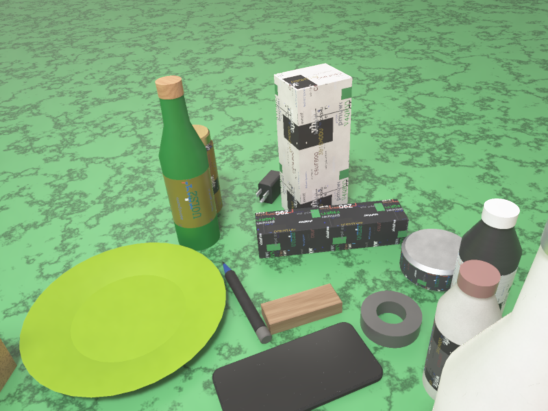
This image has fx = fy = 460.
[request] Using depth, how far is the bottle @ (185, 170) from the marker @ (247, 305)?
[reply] Approximately 0.179 m.
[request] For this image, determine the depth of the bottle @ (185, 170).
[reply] Approximately 0.558 m.
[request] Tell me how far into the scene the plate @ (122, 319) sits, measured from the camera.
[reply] Approximately 0.530 m.
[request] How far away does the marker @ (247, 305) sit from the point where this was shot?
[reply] Approximately 0.523 m.
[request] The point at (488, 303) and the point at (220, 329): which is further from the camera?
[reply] The point at (220, 329).
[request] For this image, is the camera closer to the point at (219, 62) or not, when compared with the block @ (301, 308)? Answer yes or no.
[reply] No.
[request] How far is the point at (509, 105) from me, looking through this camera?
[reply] Approximately 0.956 m.
